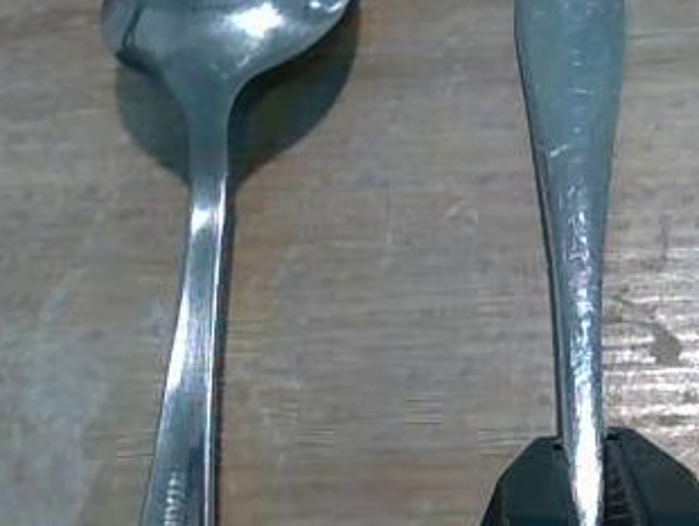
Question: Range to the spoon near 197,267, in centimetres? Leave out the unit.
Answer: 13.6

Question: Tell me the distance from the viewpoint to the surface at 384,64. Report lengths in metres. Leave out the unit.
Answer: 0.148

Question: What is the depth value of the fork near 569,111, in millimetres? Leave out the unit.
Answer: 130

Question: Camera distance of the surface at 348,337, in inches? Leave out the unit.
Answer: 5.0

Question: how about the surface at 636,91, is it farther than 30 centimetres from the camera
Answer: no

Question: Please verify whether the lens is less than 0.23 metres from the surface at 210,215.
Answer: yes

